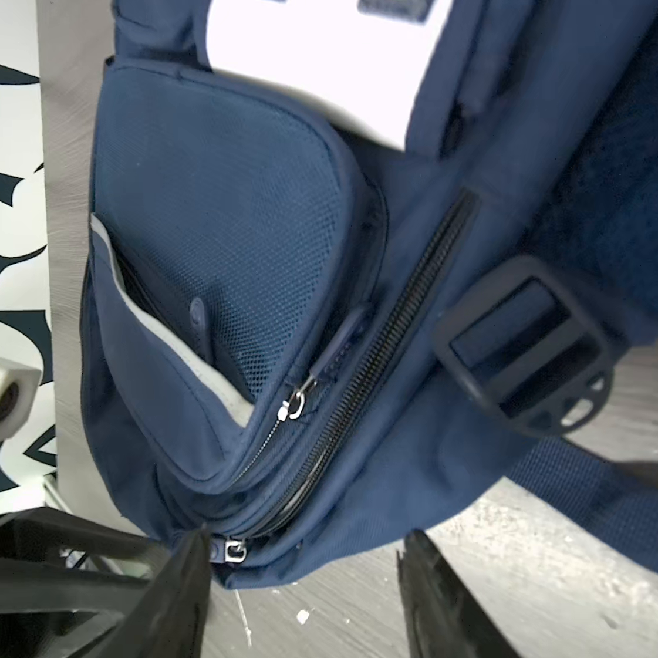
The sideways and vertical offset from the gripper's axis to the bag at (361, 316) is 2 cm to the right and 3 cm up.
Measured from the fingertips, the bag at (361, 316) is 7 cm away.
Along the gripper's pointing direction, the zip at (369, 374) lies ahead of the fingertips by 5 cm.
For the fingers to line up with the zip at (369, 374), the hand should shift 2 cm to the right.
